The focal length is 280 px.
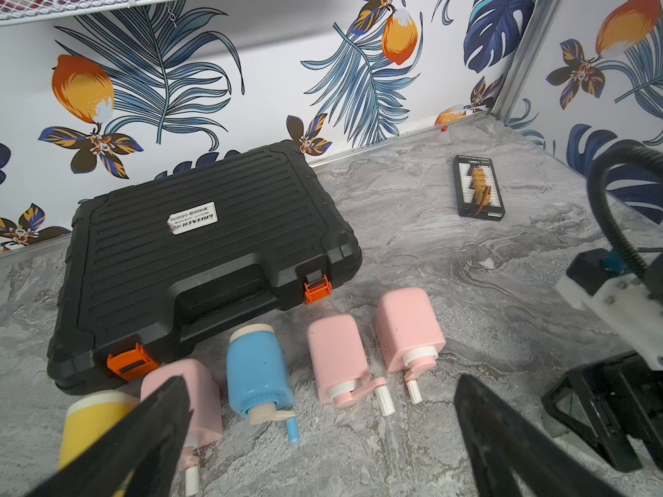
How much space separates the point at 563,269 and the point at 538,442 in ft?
1.50

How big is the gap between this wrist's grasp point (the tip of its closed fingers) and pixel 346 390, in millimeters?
184

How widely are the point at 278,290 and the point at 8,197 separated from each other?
0.48m

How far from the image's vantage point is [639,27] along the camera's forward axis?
0.46m

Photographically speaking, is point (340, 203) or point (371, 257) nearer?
point (371, 257)

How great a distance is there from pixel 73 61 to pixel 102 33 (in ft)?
0.18

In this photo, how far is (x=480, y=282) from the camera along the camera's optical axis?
0.41 metres

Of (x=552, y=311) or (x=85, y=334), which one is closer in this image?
(x=85, y=334)

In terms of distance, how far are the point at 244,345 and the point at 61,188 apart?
0.45 m

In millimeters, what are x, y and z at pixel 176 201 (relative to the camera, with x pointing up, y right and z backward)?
(67, -233, -408)

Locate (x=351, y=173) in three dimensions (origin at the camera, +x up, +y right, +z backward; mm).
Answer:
(143, 39, -559)

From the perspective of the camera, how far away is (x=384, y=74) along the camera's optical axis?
541 mm

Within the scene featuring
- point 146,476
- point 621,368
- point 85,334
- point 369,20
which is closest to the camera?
point 146,476

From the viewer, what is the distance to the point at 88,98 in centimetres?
38.1

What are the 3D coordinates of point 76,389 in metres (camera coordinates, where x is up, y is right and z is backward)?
(-0.139, -0.269, -0.291)

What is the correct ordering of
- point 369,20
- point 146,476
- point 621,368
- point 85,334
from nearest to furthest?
1. point 146,476
2. point 621,368
3. point 85,334
4. point 369,20

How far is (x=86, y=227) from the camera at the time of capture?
381 millimetres

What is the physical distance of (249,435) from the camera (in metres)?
0.31

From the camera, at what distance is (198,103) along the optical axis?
443 millimetres

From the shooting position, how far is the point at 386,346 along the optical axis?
1.052 feet

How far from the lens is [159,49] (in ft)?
1.23

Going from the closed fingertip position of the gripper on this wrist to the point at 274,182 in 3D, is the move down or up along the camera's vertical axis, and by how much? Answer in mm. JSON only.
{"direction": "up", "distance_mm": 144}

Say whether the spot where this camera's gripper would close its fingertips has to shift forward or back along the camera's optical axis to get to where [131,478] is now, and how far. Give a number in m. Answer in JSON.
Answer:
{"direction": "back", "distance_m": 0.023}

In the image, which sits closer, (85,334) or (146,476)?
(146,476)

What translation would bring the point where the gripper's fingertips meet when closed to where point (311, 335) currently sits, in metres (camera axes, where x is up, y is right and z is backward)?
(-0.037, -0.018, -0.193)

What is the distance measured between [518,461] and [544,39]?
0.79m

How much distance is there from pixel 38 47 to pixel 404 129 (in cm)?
63.8
